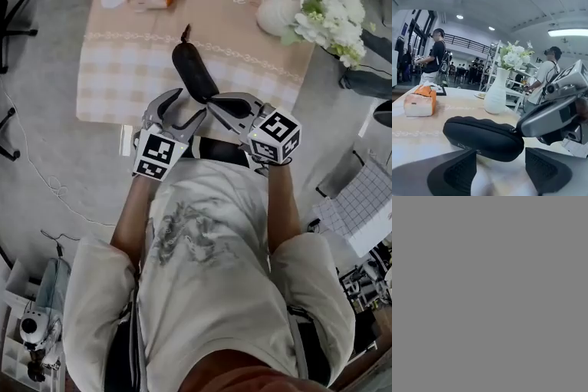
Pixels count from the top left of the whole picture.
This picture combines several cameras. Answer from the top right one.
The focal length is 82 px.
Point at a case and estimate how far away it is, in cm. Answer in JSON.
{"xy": [482, 138], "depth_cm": 10.4}
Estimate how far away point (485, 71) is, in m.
2.61
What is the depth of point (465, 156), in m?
0.07
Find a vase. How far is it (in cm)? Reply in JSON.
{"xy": [497, 97], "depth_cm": 34.4}
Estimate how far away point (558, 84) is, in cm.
15.0
